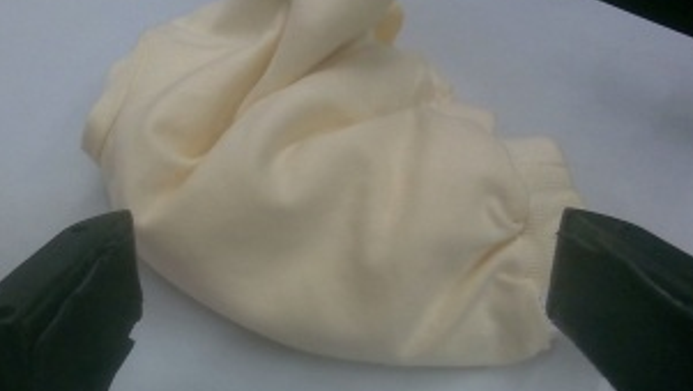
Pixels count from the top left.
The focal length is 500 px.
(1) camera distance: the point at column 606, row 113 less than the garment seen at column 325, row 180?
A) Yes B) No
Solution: B
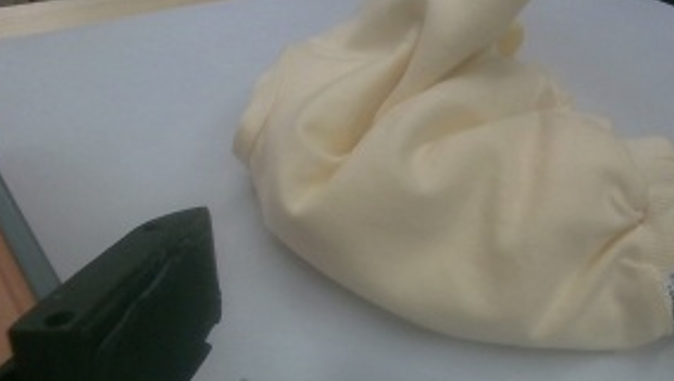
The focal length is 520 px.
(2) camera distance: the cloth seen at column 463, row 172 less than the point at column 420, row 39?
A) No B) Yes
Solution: B
